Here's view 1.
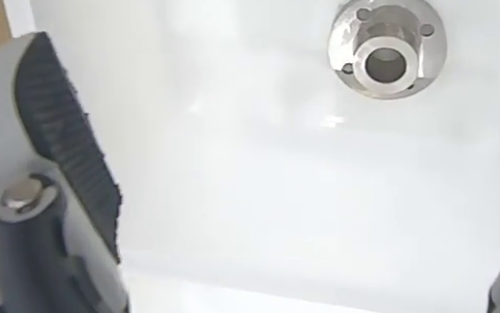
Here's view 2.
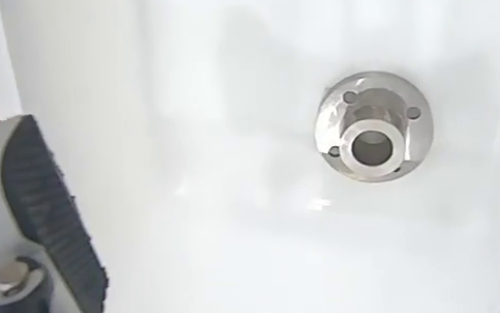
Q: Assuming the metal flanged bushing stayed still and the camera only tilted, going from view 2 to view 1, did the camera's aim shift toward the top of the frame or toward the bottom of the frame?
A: Toward the bottom of the frame.
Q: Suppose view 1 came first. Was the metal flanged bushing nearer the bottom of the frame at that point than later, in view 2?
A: No.
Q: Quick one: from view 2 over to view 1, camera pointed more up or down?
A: Down.
